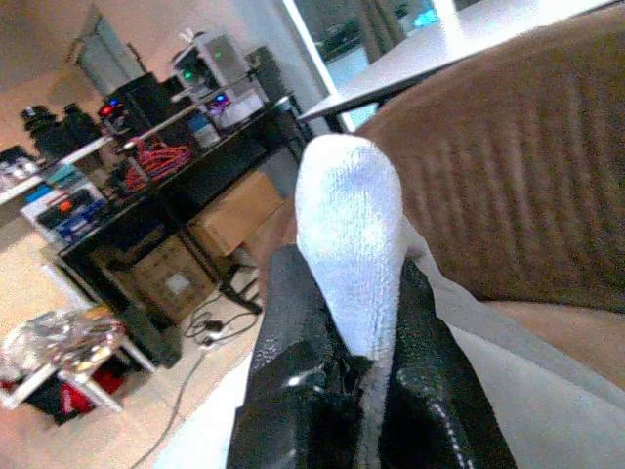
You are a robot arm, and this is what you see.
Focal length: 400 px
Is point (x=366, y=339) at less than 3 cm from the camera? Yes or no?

no

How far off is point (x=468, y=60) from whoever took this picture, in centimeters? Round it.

66 cm

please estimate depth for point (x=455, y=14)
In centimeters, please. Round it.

127 cm

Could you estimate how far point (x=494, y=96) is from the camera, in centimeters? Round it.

58 cm

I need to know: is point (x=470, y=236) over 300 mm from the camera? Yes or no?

yes

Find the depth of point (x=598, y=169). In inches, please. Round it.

19 in

